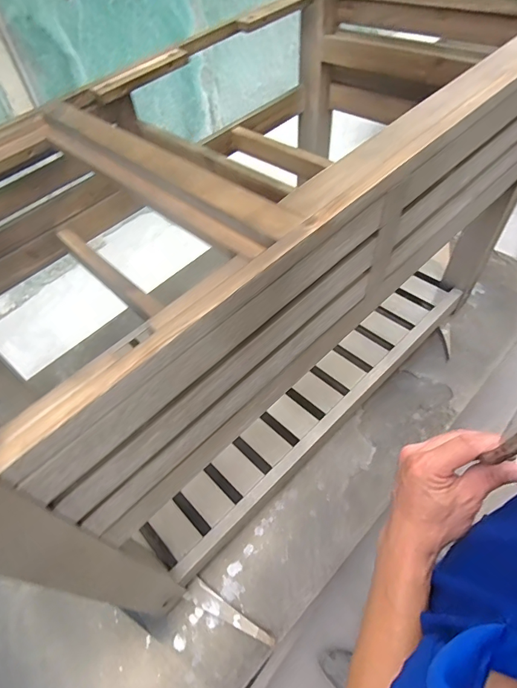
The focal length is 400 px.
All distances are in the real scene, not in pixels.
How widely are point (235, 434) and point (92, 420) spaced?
276mm

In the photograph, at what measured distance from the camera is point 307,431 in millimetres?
975

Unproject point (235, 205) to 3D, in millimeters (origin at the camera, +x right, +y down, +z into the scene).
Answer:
(-31, -162, 473)

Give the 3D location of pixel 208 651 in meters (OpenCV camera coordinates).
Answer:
(-0.110, 0.642, 0.813)

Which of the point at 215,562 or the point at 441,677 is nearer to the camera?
the point at 441,677

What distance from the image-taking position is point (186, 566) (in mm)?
801

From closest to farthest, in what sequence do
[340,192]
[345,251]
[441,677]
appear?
[441,677] → [340,192] → [345,251]

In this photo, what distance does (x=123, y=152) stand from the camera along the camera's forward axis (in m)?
0.575

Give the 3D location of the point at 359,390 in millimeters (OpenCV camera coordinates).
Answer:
(245, 121, 1041)

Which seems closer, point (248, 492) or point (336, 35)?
point (248, 492)

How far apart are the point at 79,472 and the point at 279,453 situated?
2.093 feet

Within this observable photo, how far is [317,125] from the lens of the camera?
48.29 inches

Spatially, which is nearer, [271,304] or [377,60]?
[271,304]

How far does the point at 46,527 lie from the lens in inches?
14.19

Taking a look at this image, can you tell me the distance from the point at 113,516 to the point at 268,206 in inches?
15.84

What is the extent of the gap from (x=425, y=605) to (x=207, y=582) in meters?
0.657

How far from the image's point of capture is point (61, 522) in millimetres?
376

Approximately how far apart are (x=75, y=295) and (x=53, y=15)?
115.6 cm

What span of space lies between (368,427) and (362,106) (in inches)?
34.46

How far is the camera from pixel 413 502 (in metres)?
0.374

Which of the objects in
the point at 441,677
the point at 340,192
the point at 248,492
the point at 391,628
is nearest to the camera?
the point at 441,677

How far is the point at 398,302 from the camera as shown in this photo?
1.193 m

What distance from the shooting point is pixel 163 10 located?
75.77 inches
